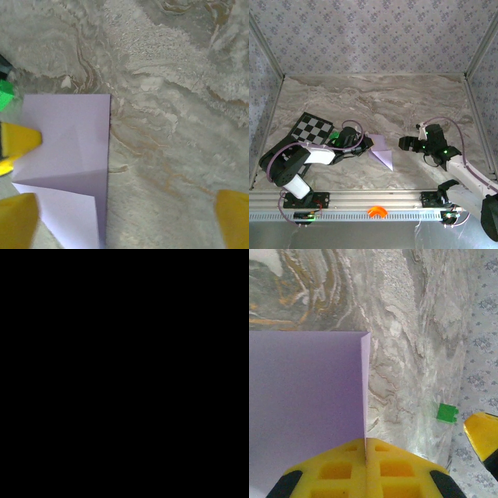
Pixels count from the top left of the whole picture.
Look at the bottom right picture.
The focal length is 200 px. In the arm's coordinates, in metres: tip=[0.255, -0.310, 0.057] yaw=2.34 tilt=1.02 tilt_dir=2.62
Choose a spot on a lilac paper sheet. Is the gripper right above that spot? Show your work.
Lilac paper sheet: at (298, 404)
Spot straight below the gripper: (302, 427)
Gap right in the picture ≈ -0.015 m
Gap up in the picture ≈ 0.022 m
Picture right, in the arm's axes = (cos(yaw), sin(yaw)) = (cos(2.34), sin(2.34)) = (-0.696, 0.718)
Picture up, in the arm's axes = (-sin(yaw), cos(yaw)) = (-0.718, -0.696)
Move = gap right · picture right + gap up · picture up = -0.015 · (-0.696, 0.718) + 0.022 · (-0.718, -0.696) = (-0.005, -0.026) m
Goal = tip + move = (0.255, -0.310) + (-0.005, -0.026) = (0.250, -0.336) m
Distance to move = √((-0.005)² + (-0.026)²) = 0.026 m
Lined up (within 0.02 m)? 0.026 ≥ 0.02, so no
